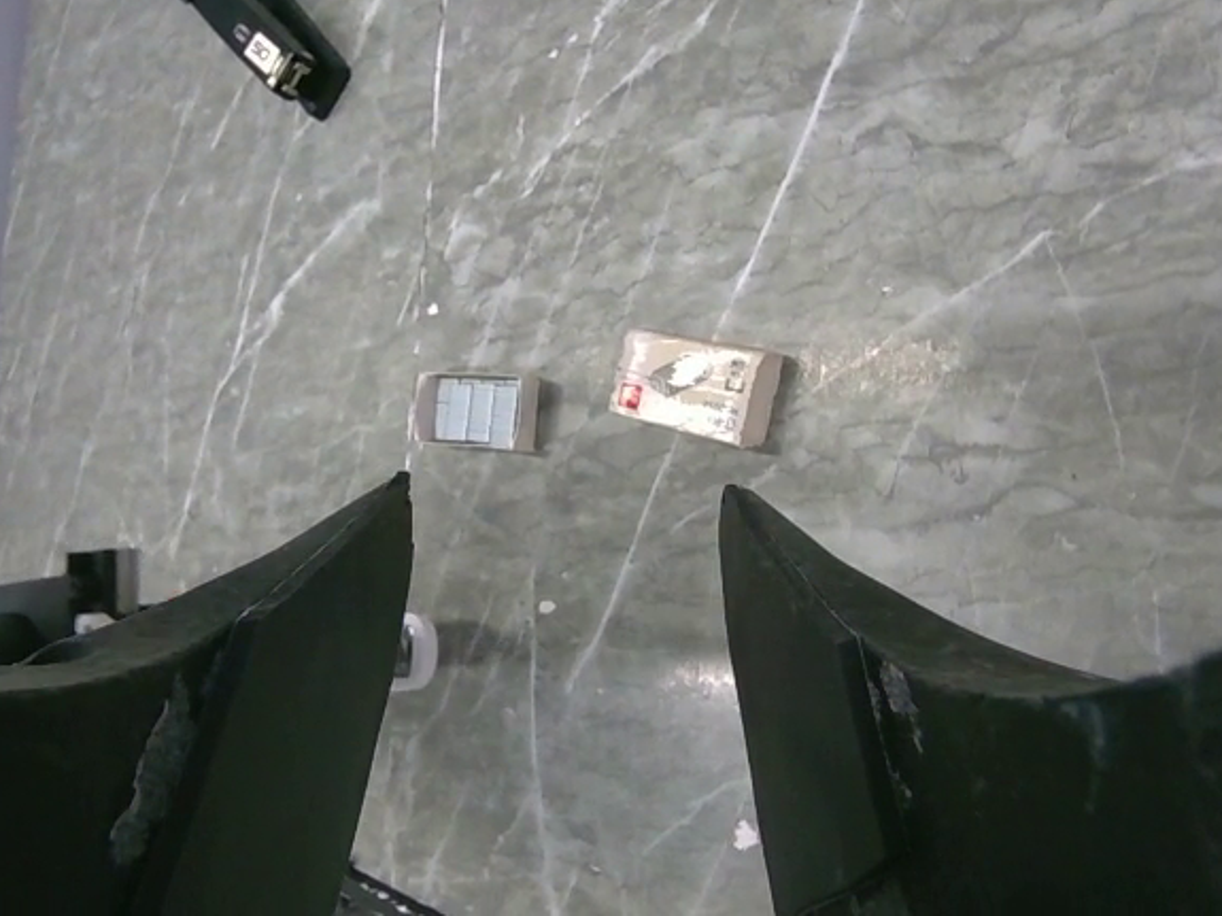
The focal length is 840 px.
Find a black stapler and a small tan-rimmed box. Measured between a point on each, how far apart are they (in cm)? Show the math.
Black stapler: pixel (243, 1), depth ≈ 41.9 cm
Small tan-rimmed box: pixel (710, 389), depth ≈ 27.5 cm
Offset in the image plane ≈ 29.2 cm
Depth offset = 41.9 - 27.5 = 14.4 cm
Straight-line distance = √(offset in the image plane² + depth offset²) = √(29.2² + 14.4²) = 32.6 cm
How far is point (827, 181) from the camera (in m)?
0.276
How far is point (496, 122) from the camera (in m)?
0.367
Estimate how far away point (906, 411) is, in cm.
25.5
